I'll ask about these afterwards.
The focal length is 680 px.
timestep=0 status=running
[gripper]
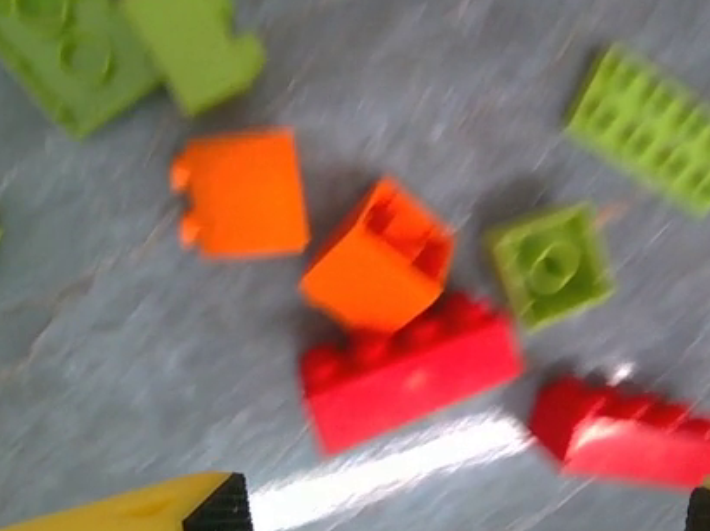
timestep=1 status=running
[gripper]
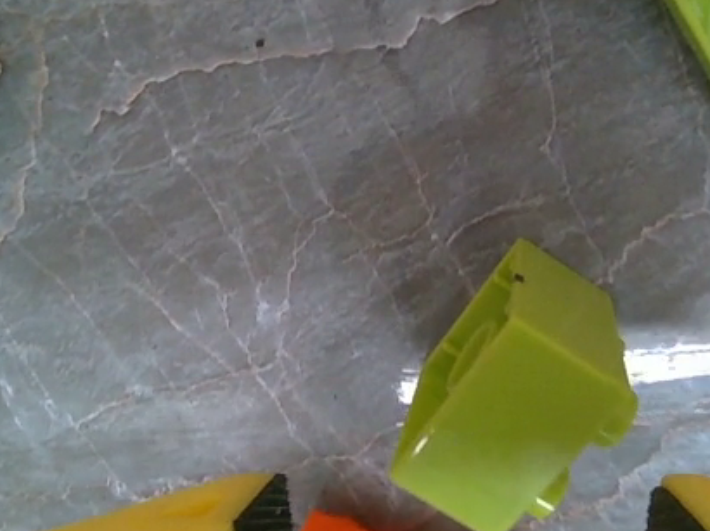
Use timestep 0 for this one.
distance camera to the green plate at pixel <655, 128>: 231 mm
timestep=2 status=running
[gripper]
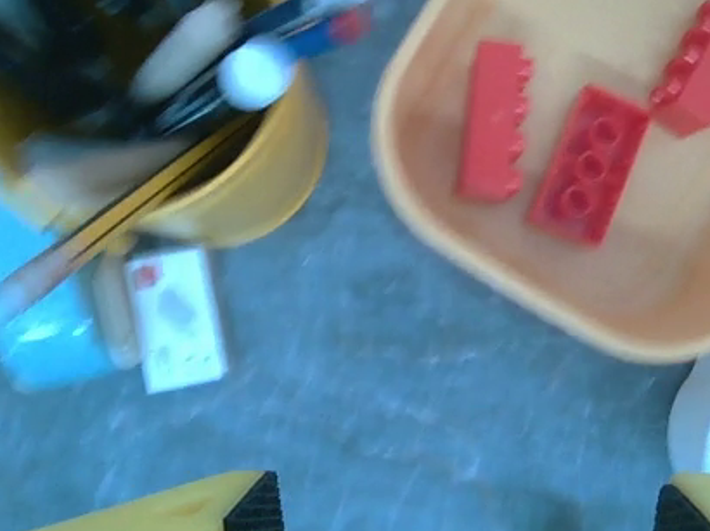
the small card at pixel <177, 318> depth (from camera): 276 mm
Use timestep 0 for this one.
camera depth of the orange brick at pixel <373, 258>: 191 mm
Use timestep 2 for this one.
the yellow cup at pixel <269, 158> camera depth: 203 mm
